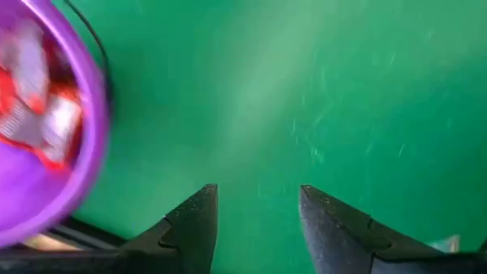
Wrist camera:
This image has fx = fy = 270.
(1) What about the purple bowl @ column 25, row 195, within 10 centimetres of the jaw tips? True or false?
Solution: false
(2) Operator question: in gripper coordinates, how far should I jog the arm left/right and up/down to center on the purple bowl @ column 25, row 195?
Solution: 17.6 centimetres left, 4.9 centimetres down
